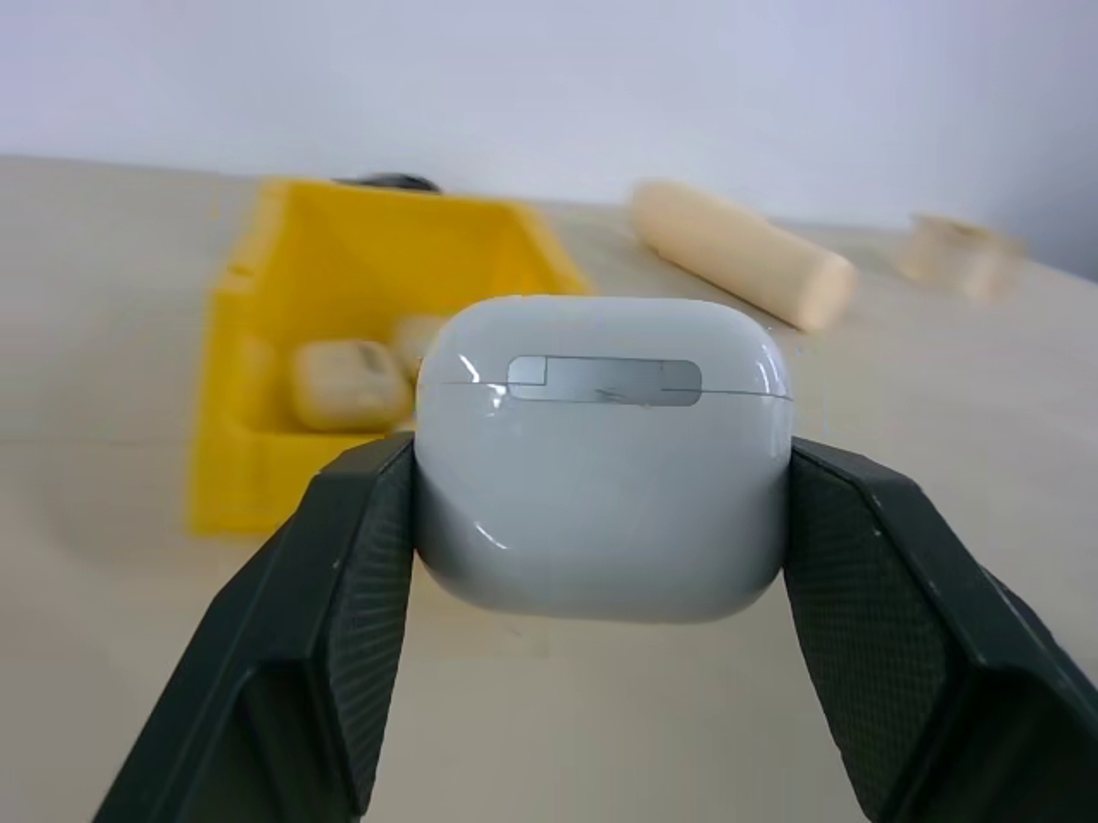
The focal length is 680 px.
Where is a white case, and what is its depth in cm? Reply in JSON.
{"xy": [604, 438], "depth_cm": 8.7}
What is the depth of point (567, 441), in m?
0.087
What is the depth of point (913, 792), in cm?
6.3
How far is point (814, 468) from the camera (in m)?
0.086
